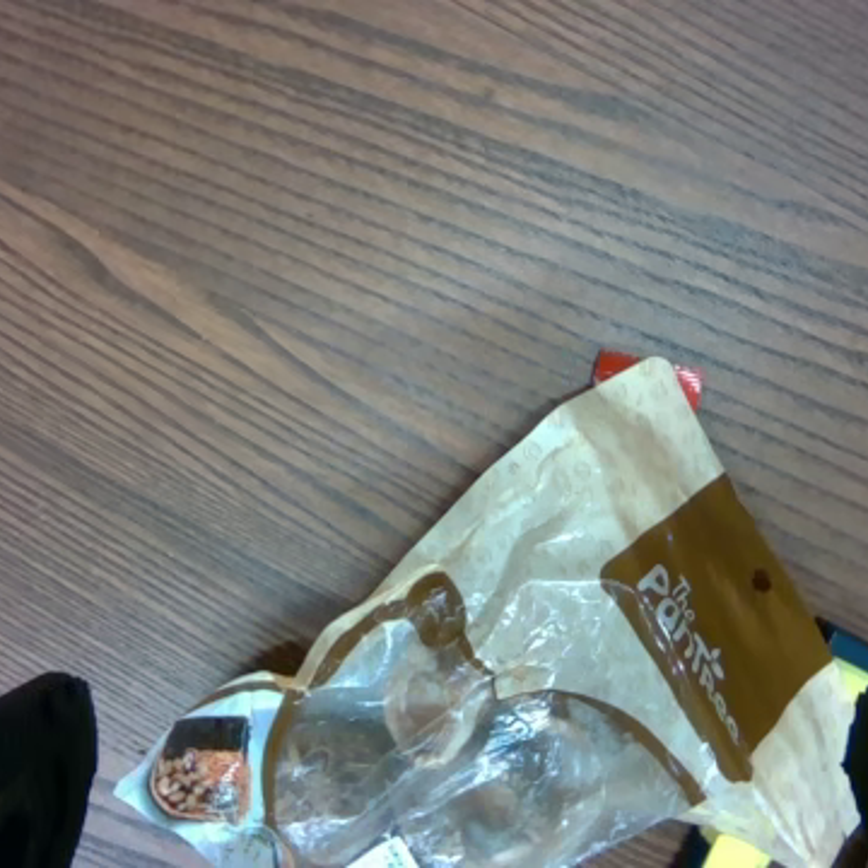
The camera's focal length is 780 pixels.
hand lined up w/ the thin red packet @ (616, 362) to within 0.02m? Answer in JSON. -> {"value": false}
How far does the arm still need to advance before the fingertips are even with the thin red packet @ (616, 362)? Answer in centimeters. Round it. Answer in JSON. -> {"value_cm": 17}
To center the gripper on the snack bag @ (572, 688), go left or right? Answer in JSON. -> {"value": "right"}
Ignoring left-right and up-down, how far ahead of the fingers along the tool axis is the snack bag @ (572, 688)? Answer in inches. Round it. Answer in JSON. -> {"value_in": 4}
